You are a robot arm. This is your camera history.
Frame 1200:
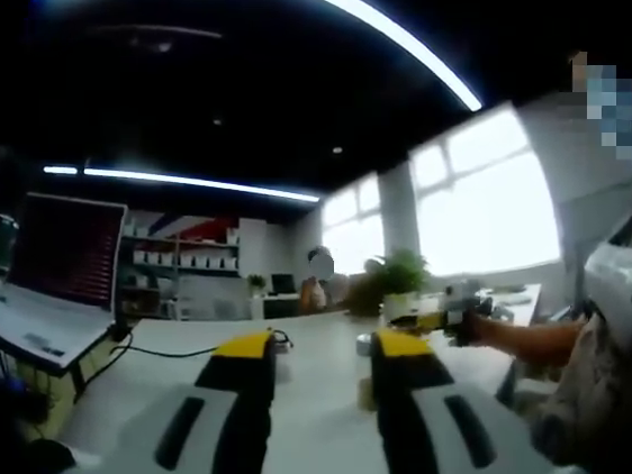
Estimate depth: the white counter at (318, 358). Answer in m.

approx. 0.58 m

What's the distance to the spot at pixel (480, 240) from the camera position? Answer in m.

approx. 2.12 m

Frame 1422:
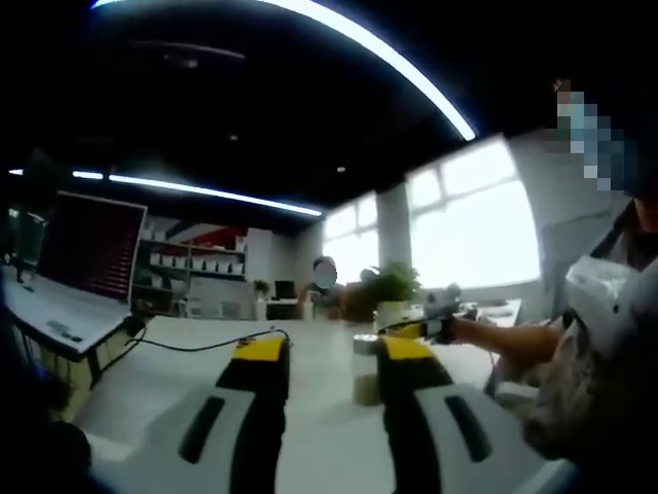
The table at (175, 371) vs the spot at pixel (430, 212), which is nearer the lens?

the table at (175, 371)

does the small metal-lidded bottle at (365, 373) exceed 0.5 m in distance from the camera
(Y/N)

N

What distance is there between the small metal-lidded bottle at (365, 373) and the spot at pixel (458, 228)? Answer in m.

approx. 2.63 m

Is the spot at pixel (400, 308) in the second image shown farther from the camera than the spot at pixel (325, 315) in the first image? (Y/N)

N

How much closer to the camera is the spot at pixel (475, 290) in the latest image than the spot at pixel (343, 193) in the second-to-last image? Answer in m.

2.36 m

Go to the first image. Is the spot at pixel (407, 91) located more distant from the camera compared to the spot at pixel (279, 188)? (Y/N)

N

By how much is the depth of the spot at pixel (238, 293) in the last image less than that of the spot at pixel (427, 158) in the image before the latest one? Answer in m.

1.28 m

